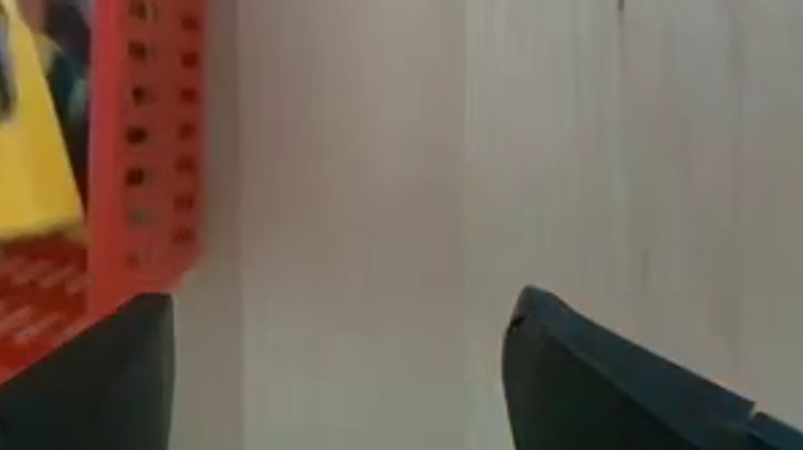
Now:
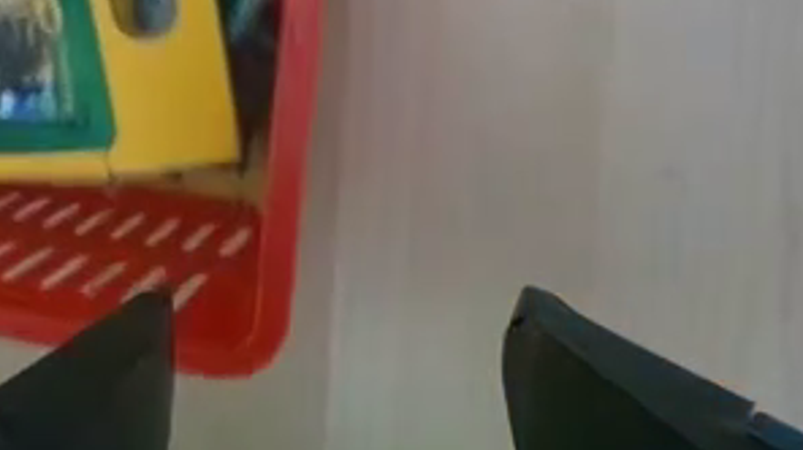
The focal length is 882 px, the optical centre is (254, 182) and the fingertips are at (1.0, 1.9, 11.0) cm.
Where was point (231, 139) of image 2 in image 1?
[75, 201]
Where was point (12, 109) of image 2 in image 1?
out of view
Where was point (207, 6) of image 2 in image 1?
[42, 93]
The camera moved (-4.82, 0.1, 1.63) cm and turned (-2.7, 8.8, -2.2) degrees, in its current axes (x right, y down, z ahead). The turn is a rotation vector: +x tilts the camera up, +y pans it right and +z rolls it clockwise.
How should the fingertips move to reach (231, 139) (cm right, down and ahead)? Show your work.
Match in image 1: (75, 201)
Lens distortion: small
Without the rotation = (75, 201) rotated by (2.7, -8.8, 2.2) degrees = (-72, 149)
Parallax in x = -72 - 231 = -303 px
Pixels from centre = -72 - 254 = -326 px
Depth = (focal length × move right - pixels from centre × move ahead) / parallax = (882 × (-4.82) - (-326) × 1.63) / (-303) = (-4251.24 - (-531.38)) / (-303) = -3719.86 / (-303) = 12.3 cm
Right of the camera = (x - centre x) × depth / focal length = (231 - 254) × 12.3 / 882 = -0.3 cm
Down from the camera = (y - centre y) × depth / focal length = (139 - 182) × 12.3 / 882 = -0.6 cm
Offset = (right, down, depth) - fingertips = (-0.3, -0.6, 12.3) - (1.0, 1.9, 11.0) = (-1.3, -2.5, 1.3) cm
Between the fingers? no
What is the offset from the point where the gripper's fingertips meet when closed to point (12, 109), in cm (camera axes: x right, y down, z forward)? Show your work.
Match in image 1: out of view, so can't triangulate
Depth ≈ 12.9 cm
Right of the camera = (x - centre x) × depth / focal length = (12 - 254) × 12.9 / 882 = -3.5 cm
Down from the camera = (y - centre y) × depth / focal length = (109 - 182) × 12.9 / 882 = -1.1 cm
Offset = (right, down, depth) - fingertips = (-3.5, -1.1, 12.9) - (1.0, 1.9, 11.0) = (-4.5, -3.0, 1.9) cm
Between the fingers? no
